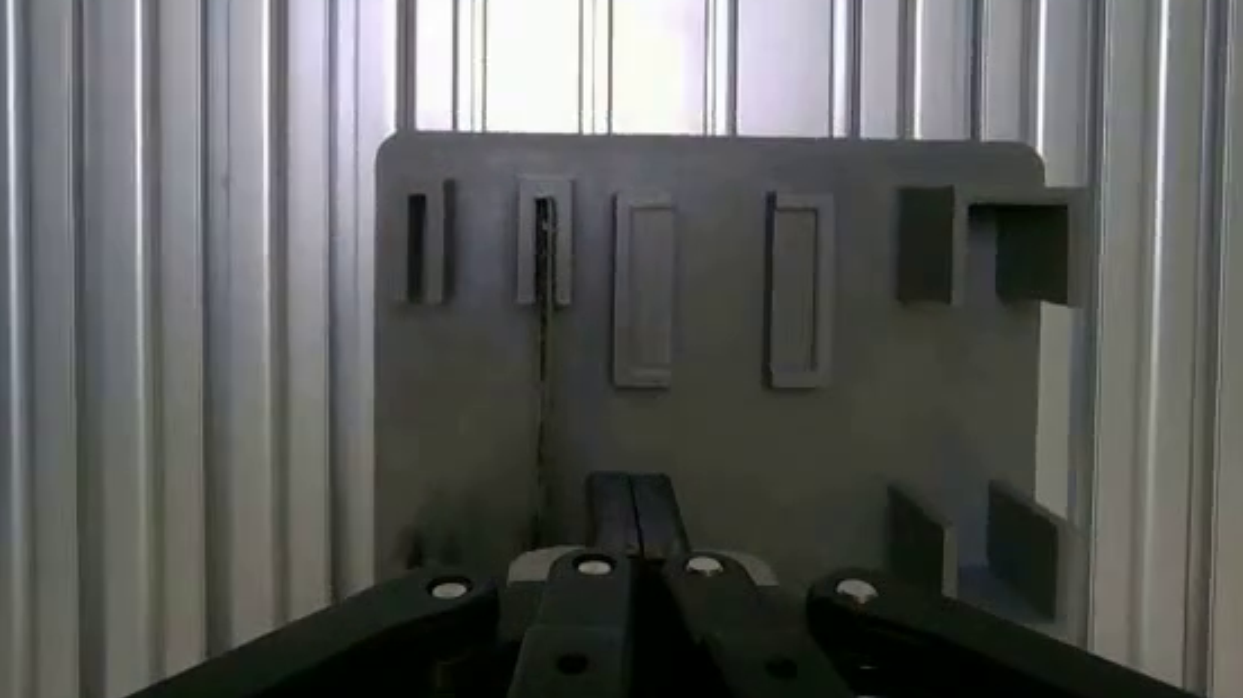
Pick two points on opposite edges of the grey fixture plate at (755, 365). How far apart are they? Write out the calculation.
Actual size ≈ 20.6 cm
Edges: (377, 354), (1037, 361)
Size in pixels = √((1037 - 377)² + (361 - 354)²) = 660 px
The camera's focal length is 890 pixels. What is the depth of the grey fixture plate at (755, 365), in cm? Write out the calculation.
Distance from the camera = focal length · actual size / size in pixels = 890 · 20.6 / 660 = 27.8 cm
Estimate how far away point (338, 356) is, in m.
0.28
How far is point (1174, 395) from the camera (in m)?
0.28
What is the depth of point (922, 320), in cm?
27.5
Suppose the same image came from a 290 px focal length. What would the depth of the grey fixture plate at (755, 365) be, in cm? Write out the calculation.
Distance from the camera = focal length · actual size / size in pixels = 290 · 20.6 / 660 = 9.1 cm
